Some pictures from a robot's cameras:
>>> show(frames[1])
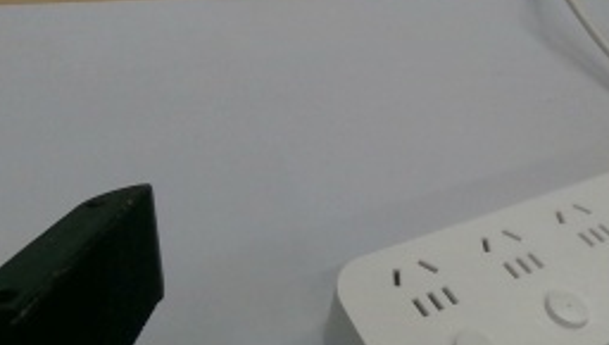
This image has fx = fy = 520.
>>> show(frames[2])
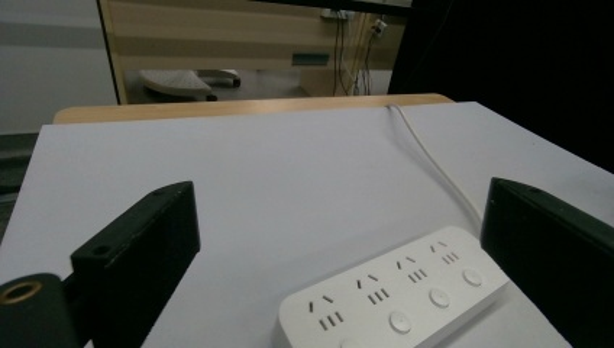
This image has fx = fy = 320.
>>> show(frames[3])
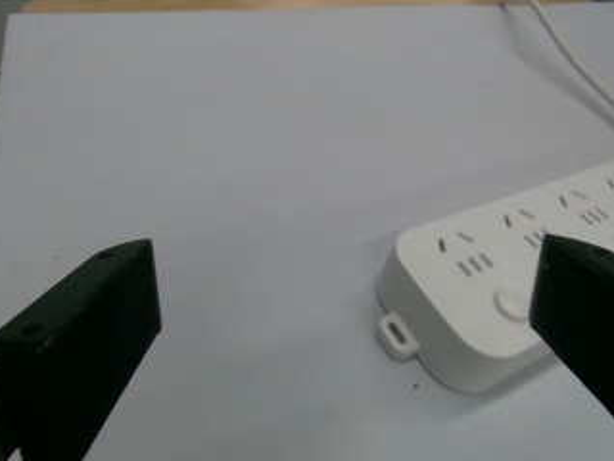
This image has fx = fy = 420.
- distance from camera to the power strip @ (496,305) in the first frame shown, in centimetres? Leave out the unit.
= 17.7
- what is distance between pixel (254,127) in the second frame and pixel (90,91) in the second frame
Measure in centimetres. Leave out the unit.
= 116.7
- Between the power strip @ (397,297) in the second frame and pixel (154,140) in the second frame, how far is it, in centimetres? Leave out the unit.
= 34.1
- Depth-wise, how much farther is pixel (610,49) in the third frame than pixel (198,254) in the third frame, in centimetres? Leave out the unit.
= 26.4
